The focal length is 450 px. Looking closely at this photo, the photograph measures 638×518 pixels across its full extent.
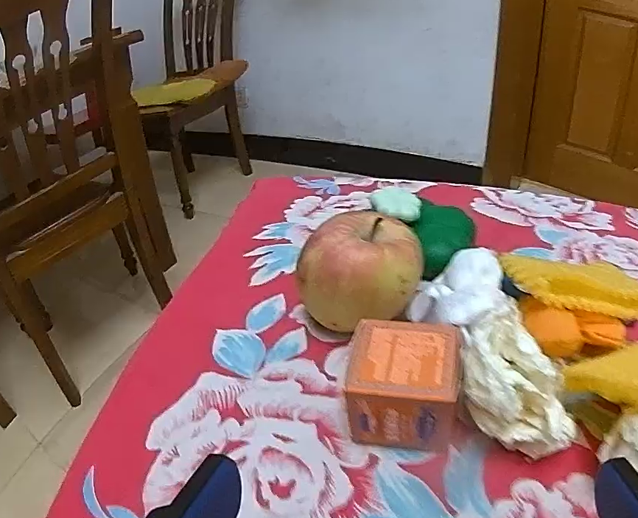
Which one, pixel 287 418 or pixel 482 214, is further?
pixel 482 214

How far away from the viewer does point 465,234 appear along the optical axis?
1.037ft

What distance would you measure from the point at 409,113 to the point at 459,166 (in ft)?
0.87

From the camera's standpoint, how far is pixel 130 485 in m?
0.20

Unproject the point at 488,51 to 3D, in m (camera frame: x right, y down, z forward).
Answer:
(0.503, -0.694, 1.290)

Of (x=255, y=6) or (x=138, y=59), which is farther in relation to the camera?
(x=138, y=59)

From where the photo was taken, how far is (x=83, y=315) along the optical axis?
1.30m

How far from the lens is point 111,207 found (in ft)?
3.02

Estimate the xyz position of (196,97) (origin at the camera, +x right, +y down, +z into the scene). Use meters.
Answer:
(-0.445, -0.565, 1.483)

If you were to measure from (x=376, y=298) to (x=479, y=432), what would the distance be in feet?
0.29

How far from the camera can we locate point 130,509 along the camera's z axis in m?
0.19

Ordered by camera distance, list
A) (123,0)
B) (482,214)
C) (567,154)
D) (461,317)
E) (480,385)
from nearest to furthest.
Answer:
1. (480,385)
2. (461,317)
3. (482,214)
4. (567,154)
5. (123,0)

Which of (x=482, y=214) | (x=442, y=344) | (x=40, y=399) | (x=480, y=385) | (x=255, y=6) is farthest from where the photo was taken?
(x=255, y=6)

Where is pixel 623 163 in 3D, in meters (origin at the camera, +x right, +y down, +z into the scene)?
(1.102, -0.408, 1.397)

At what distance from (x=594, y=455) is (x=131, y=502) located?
237 mm

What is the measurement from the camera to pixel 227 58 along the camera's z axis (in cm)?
167.1

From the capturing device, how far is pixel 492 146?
4.773 feet

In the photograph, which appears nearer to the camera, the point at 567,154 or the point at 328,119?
the point at 567,154

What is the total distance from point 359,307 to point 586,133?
1.62 meters

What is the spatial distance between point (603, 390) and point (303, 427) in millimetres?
147

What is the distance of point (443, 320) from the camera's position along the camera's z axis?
0.761 ft

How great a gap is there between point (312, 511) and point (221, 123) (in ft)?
6.77

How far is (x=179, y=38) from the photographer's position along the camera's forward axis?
5.829ft
